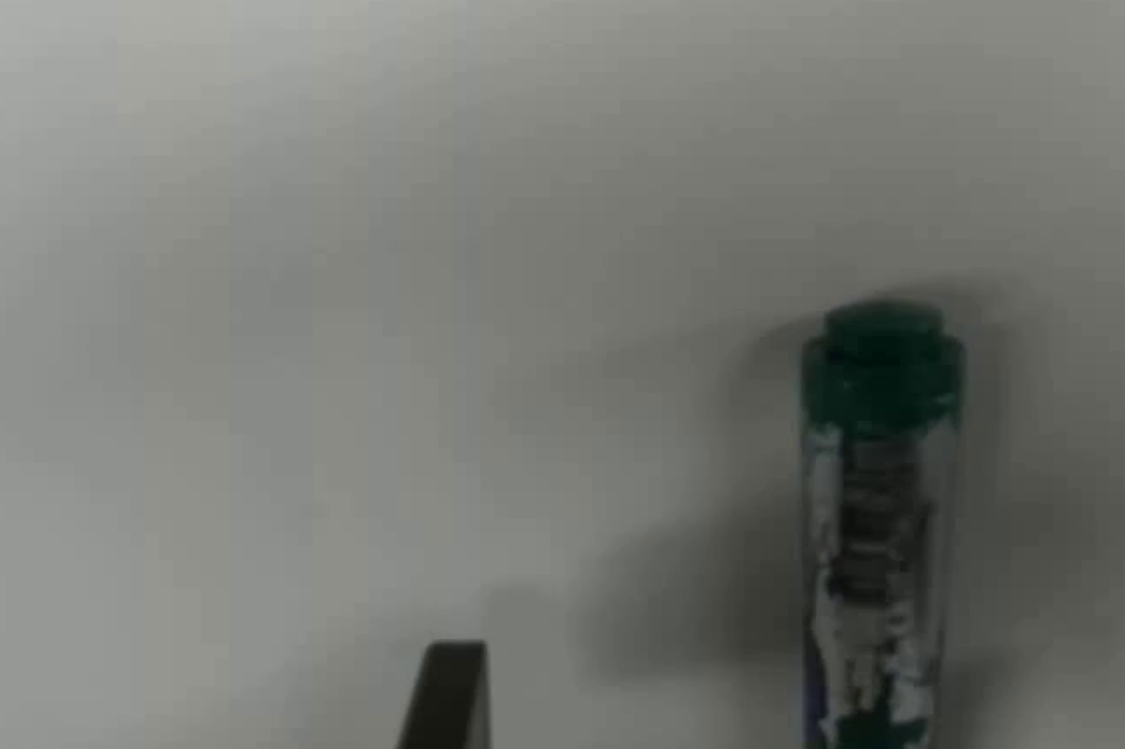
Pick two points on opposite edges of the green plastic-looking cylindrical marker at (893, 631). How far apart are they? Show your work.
True span ≈ 1.7 cm
Edges: (807, 631), (942, 631)
Span in pixels = 942 - 807 = 135 px
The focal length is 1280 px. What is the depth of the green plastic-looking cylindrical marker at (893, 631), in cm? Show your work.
Distance from the camera = focal length * true span / span in pixels = 1280 * 1.7 / 135 = 16.1 cm
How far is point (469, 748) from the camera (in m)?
0.132
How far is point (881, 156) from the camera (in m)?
0.157
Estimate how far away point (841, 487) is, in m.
0.156
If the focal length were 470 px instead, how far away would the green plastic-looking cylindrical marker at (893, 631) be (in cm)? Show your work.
Distance from the camera = focal length * true span / span in pixels = 470 * 1.7 / 135 = 5.9 cm
